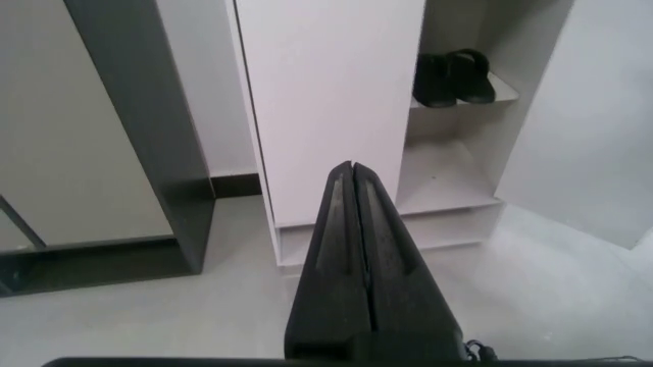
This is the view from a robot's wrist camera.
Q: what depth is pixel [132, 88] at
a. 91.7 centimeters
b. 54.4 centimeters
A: b. 54.4 centimeters
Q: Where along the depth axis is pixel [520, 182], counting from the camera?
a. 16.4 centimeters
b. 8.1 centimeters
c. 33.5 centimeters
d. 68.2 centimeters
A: d. 68.2 centimeters
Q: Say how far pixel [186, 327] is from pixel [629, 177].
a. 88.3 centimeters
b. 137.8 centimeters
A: a. 88.3 centimeters
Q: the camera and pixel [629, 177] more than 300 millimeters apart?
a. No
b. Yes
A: b. Yes
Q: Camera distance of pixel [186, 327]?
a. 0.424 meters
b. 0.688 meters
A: b. 0.688 meters
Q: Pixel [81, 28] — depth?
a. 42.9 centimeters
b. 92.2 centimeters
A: a. 42.9 centimeters
